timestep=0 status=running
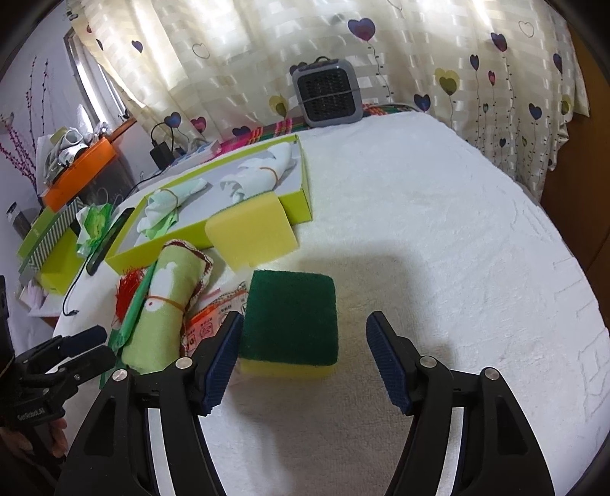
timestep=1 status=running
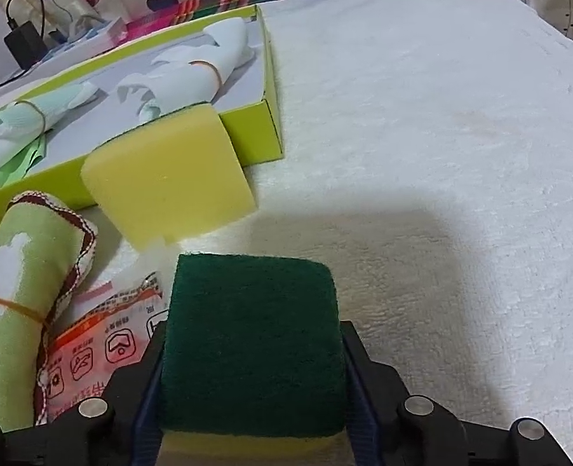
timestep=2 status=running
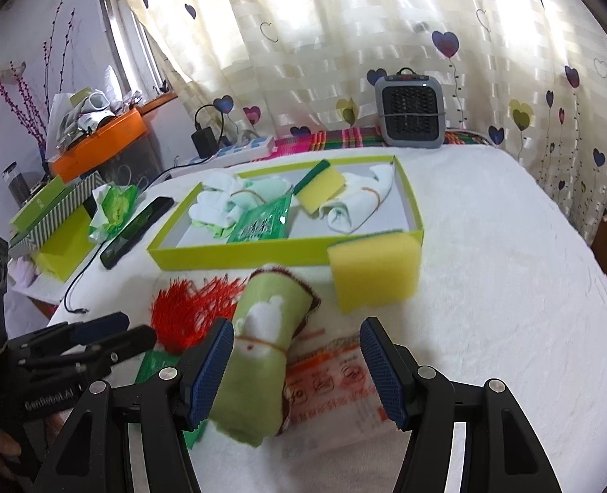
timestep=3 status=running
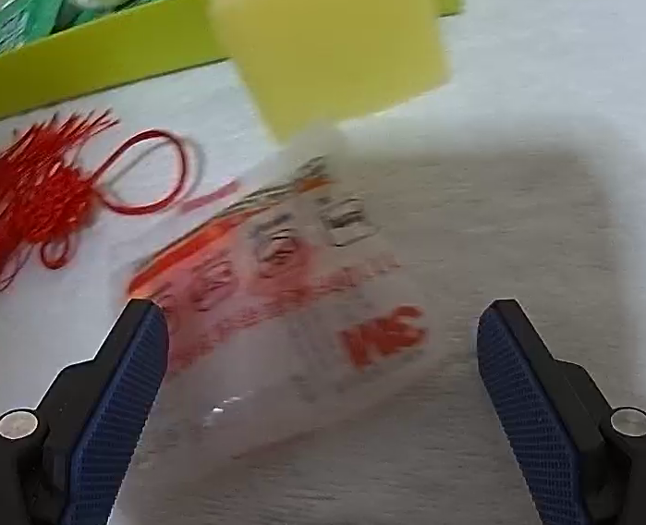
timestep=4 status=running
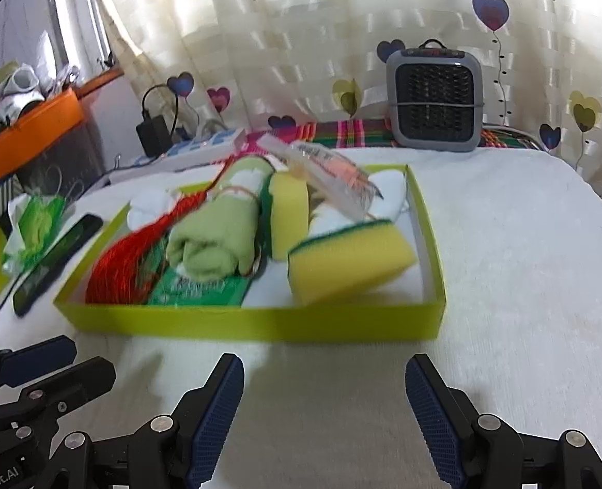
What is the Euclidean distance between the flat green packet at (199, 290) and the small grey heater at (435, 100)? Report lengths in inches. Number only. 12.8
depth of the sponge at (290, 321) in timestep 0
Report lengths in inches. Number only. 4.5
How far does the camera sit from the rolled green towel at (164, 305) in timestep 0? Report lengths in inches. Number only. 5.5
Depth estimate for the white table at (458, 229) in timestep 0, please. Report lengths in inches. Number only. 6.2
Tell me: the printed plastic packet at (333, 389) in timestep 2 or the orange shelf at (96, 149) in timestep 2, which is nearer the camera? printed plastic packet
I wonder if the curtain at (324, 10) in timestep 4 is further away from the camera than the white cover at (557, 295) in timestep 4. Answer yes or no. Yes.
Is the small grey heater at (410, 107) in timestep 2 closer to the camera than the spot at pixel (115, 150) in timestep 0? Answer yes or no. Yes.
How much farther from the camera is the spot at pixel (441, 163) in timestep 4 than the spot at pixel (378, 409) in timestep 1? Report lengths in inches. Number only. 9.3
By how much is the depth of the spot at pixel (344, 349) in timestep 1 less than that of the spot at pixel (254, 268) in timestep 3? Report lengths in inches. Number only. 1.3
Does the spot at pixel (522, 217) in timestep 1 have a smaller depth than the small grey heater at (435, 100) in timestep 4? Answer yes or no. Yes.
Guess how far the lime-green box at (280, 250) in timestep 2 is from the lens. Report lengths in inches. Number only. 8.4
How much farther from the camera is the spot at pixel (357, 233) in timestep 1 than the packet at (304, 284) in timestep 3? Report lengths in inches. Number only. 1.0
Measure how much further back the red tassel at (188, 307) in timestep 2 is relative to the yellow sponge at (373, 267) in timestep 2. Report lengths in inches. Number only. 2.4
